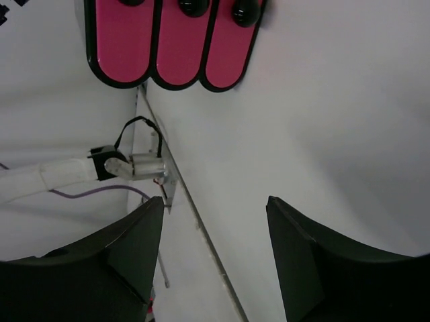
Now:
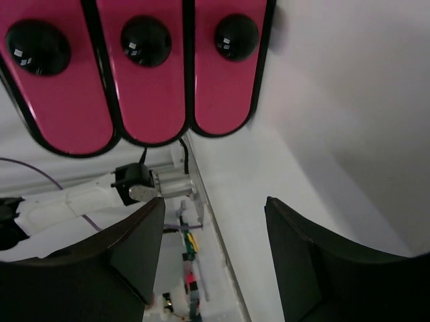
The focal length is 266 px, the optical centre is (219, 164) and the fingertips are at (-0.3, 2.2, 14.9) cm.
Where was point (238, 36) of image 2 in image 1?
[248, 9]
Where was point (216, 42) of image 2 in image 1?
[232, 11]
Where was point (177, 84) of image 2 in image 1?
[200, 38]
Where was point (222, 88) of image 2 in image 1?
[228, 48]
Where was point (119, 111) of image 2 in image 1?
[156, 52]
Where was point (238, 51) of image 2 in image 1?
[247, 19]
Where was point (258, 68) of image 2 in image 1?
[252, 38]
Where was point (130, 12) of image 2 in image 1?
out of view
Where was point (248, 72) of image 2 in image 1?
[247, 39]
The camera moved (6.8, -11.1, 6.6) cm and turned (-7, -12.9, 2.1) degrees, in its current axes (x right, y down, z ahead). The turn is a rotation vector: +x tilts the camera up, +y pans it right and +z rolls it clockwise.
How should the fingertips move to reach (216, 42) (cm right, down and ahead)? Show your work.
Same point in image 1: (232, 11)
Lens distortion: small
With the camera's turn undone = (232, 11) rotated by (7, 12.9, -2.1) degrees = (291, -44)
Disparity in y = -44 - 42 = -86 px
Pixels from centre = -44 - 164 = -208 px
Depth = (focal length · move down - pixels from centre · move ahead) / disparity = (266 · (-11.1) - (-208) · 6.6) / (-86) = (-2952.6 - (-1372.8)) / (-86) = -1579.8 / (-86) = 18.4 cm
Right of the camera = (x - centre x) · depth / focal length = (216 - 219) · 18.4 / 266 = -0.2 cm
Down from the camera = (y - centre y) · depth / focal length = (42 - 164) · 18.4 / 266 = -8.4 cm
From the fingertips = (right, down, depth) - fingertips = (-0.2, -8.4, 18.4) - (-0.3, 2.2, 14.9) = (0.1, -10.6, 3.5) cm
Between the fingers? no
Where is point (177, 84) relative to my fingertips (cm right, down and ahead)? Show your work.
Same point in image 1: (200, 38)
Lens distortion: small
With the camera's turn undone = (200, 38) rotated by (7, 12.9, -2.1) degrees = (255, -6)
Disparity in y = -6 - 84 = -90 px
Pixels from centre = -6 - 164 = -170 px
Depth = (focal length · move down - pixels from centre · move ahead) / disparity = (266 · (-11.1) - (-170) · 6.6) / (-90) = (-2952.6 - (-1122)) / (-90) = -1830.6 / (-90) = 20.3 cm
Right of the camera = (x - centre x) · depth / focal length = (177 - 219) · 20.3 / 266 = -3.2 cm
Down from the camera = (y - centre y) · depth / focal length = (84 - 164) · 20.3 / 266 = -6.1 cm
From the fingertips = (right, down, depth) - fingertips = (-3.2, -6.1, 20.3) - (-0.3, 2.2, 14.9) = (-2.9, -8.3, 5.4) cm
Between the fingers? no
